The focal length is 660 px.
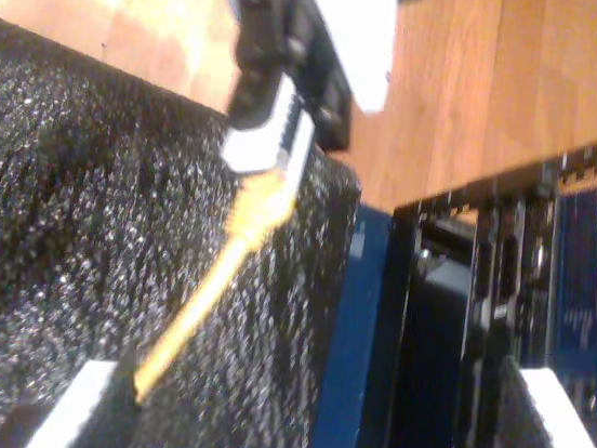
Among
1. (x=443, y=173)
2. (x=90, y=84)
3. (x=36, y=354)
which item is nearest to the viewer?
(x=36, y=354)

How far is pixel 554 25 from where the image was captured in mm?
2361

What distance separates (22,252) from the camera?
0.47 meters

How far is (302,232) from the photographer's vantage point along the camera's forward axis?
0.59 m

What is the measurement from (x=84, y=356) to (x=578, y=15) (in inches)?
97.31

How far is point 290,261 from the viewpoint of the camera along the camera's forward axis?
577mm

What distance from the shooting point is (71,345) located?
479mm

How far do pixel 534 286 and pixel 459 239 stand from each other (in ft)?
0.65

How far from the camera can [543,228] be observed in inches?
20.25

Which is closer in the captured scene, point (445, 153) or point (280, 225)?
point (280, 225)

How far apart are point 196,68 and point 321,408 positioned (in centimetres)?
35.7

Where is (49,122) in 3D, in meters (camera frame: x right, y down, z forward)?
(-0.181, -0.074, 0.488)

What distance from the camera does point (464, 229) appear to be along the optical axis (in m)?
0.70

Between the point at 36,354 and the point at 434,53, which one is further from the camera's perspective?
the point at 434,53

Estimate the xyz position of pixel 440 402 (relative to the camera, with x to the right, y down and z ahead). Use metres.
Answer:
(0.135, 0.169, 0.626)

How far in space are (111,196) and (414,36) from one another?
1.64 m

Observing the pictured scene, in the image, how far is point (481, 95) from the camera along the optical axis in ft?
6.91
